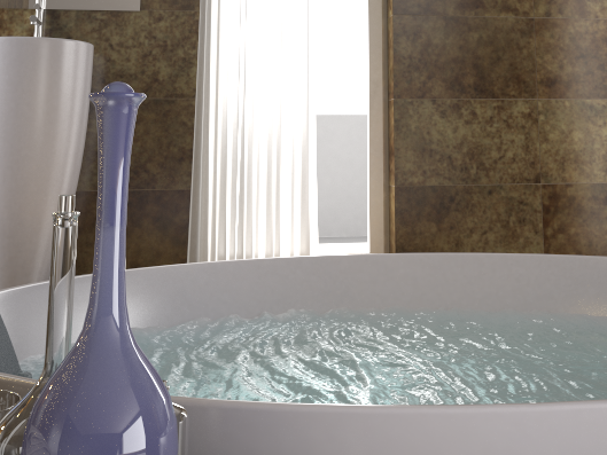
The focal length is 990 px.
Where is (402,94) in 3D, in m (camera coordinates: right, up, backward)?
(0.41, 0.54, -4.17)

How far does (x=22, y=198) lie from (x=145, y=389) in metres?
2.80

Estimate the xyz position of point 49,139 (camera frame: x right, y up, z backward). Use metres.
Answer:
(-0.89, 0.31, -3.63)

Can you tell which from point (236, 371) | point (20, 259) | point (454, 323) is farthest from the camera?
point (20, 259)

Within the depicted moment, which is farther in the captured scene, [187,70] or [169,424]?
[187,70]

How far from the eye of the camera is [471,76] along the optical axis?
4.20 meters

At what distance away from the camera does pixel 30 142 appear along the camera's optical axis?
3.60 meters

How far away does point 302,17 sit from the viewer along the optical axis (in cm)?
406

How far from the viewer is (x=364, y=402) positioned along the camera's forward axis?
66.6 inches

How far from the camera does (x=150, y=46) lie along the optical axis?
404cm

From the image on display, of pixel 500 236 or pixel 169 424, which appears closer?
pixel 169 424

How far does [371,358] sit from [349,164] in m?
4.76

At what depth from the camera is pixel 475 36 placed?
4.19 m

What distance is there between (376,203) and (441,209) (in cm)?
27

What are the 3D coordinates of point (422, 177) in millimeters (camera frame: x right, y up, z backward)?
(494, 201, -4204)

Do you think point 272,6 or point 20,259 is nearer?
point 20,259

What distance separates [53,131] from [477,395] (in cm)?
233

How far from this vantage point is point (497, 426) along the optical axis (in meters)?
1.10

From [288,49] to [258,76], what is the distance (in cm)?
17

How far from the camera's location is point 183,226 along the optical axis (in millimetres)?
4106

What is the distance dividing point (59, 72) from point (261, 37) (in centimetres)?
85

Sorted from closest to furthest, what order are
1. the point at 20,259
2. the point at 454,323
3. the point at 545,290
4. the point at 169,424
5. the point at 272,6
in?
the point at 169,424 → the point at 454,323 → the point at 545,290 → the point at 20,259 → the point at 272,6

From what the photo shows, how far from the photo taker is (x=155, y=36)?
4.04 metres
